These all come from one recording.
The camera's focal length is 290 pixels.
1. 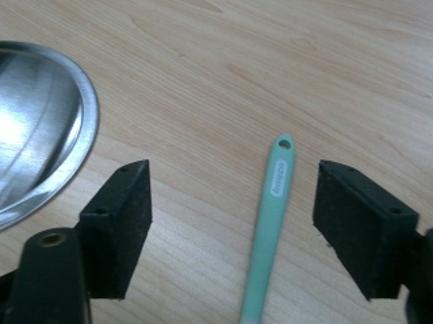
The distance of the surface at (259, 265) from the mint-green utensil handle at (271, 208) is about 0.031 m.
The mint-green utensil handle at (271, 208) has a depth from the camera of 0.164 m.
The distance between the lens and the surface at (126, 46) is 0.219 m.
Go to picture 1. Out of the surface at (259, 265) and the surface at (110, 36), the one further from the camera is the surface at (110, 36).
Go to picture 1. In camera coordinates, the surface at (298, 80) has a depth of 0.219 m.
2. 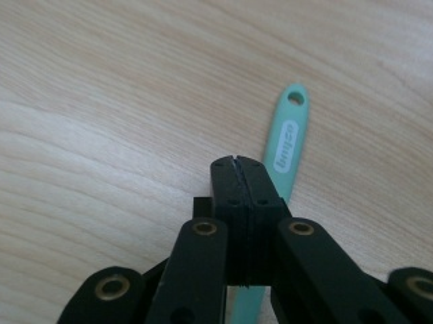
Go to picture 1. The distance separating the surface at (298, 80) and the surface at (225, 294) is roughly 0.156 m.
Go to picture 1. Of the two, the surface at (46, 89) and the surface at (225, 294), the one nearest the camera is the surface at (225, 294).
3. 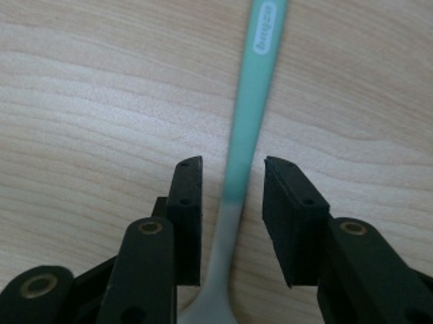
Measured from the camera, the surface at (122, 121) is 0.132 m away.
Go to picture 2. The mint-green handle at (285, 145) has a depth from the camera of 0.127 m.
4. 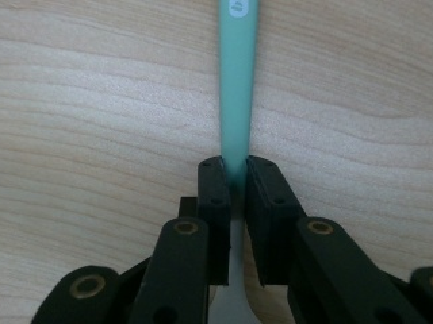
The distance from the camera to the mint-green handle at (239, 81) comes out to 0.090 m.
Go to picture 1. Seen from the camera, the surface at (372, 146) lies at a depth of 0.197 m.
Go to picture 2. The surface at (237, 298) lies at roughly 0.092 m from the camera.
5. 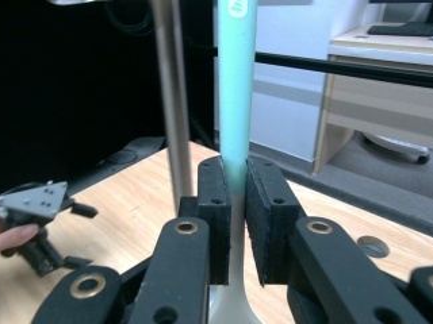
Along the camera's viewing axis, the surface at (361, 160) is 1.802 m out.
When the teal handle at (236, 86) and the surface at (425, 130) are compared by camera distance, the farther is the surface at (425, 130).
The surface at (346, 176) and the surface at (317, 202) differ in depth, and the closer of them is the surface at (317, 202).
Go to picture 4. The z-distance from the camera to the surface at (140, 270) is 0.067 m.
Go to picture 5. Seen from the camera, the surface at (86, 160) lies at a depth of 1.656 m.
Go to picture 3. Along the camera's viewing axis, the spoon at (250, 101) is 0.128 m out.
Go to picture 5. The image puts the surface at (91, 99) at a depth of 1.540 m.
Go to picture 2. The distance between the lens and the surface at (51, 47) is 0.138 m.
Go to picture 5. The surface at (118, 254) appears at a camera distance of 0.493 m.
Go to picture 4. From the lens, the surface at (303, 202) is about 0.117 m away.
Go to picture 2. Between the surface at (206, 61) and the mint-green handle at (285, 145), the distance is 0.057 m.
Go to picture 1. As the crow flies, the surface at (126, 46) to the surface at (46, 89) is 0.066 m.
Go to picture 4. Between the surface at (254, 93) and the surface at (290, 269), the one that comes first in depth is the surface at (290, 269).
